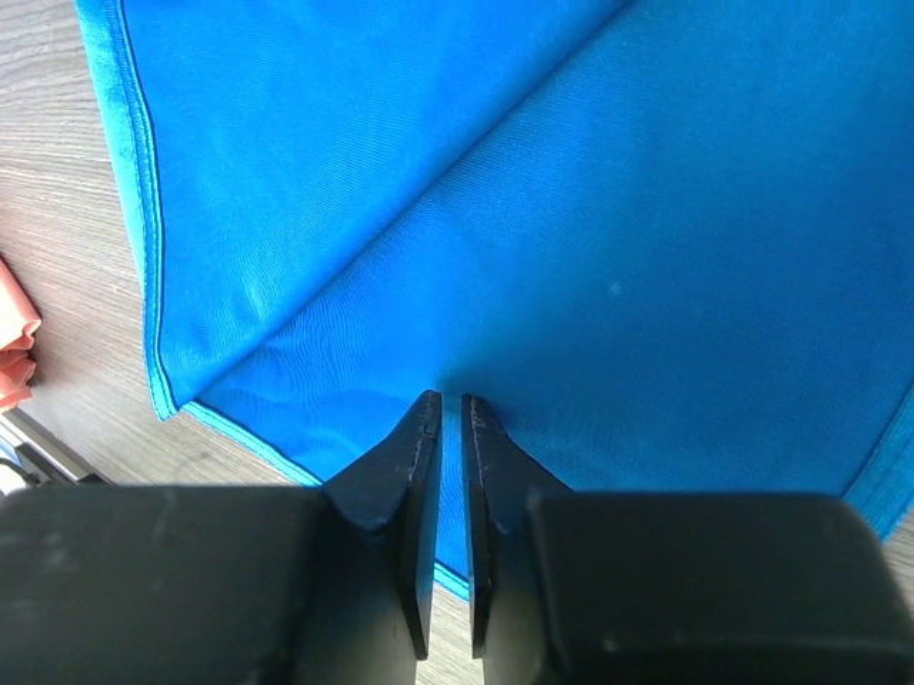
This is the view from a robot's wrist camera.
Relative to the gripper, the pink cloth at (20, 320) is on the left.
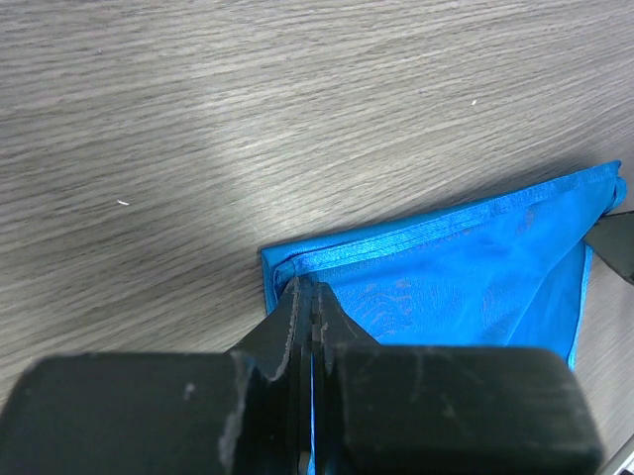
Relative to the gripper, the blue napkin at (491, 271) is on the right.
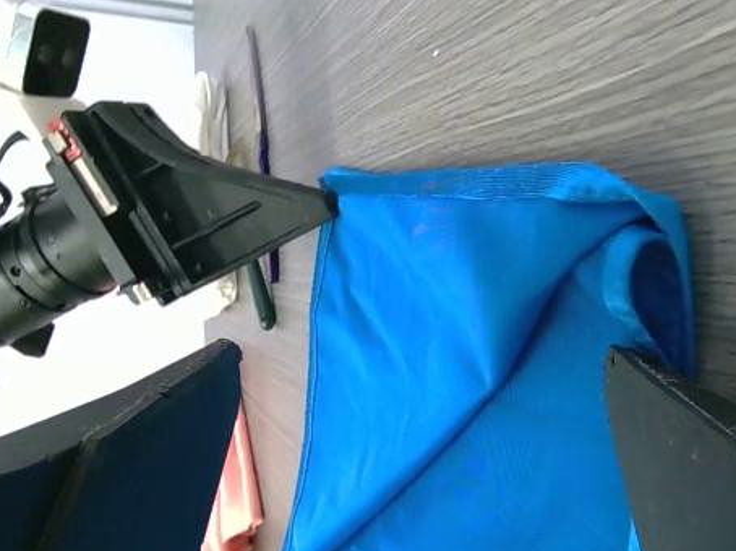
Relative to the gripper, the blue napkin at (462, 540) is on the right.
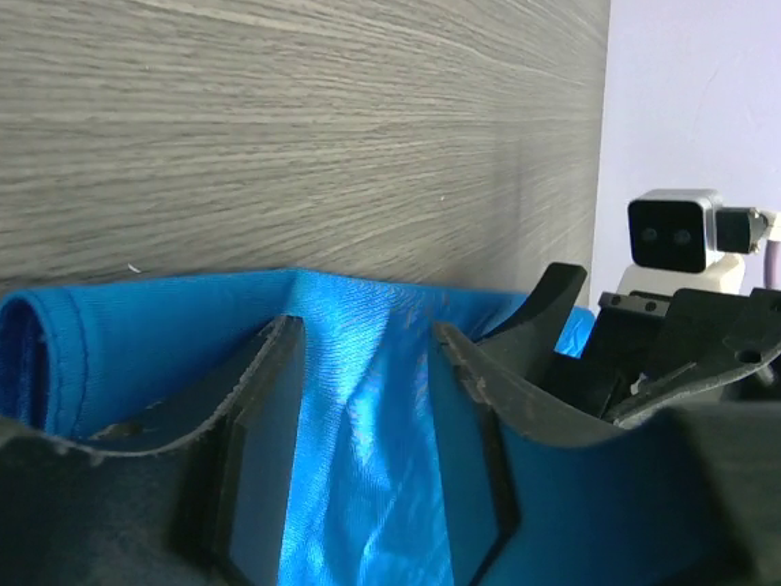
Relative to the gripper, the blue napkin at (78, 357) is on the left.
